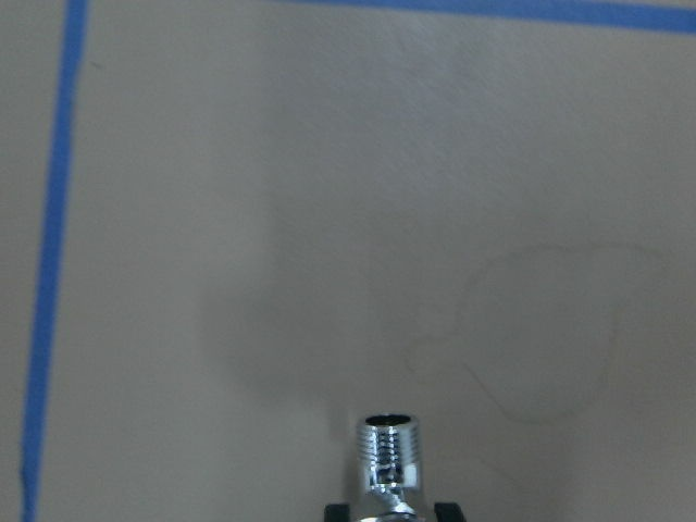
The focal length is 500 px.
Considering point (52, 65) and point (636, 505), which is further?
point (52, 65)

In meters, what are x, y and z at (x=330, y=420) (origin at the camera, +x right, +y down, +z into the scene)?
(-0.008, 0.067, 0.210)

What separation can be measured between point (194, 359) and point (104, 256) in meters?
0.060

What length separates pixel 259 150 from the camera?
0.700ft

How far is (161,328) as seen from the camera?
0.216 m

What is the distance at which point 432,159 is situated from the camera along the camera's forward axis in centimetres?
20.8

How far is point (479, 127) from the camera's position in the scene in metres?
0.207

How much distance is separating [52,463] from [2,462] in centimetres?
2.4

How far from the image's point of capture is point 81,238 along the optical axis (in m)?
0.219

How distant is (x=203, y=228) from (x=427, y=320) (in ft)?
0.336

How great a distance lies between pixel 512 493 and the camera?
0.668 ft

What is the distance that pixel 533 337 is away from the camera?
0.204 m

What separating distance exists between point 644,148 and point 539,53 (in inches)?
2.24

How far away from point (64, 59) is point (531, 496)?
0.272 m

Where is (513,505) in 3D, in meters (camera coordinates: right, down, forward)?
(0.067, 0.100, 0.203)

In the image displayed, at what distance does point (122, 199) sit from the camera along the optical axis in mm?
218

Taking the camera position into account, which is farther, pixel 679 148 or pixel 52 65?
pixel 52 65

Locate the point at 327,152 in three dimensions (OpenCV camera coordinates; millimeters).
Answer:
(-9, -45, 211)

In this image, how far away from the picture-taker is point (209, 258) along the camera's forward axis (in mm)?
215

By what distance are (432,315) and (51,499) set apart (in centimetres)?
18.4
